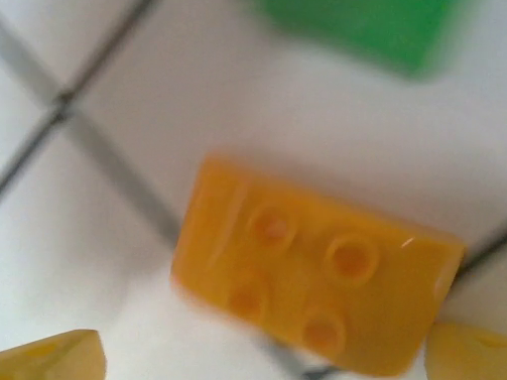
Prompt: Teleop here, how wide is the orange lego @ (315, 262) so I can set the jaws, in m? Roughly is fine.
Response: 0.03

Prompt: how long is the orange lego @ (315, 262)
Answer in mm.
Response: 60

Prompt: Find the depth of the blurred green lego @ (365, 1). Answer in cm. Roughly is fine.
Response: 8

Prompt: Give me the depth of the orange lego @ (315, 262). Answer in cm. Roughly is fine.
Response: 9

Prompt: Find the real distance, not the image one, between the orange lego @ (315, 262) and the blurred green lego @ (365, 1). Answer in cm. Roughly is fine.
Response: 5

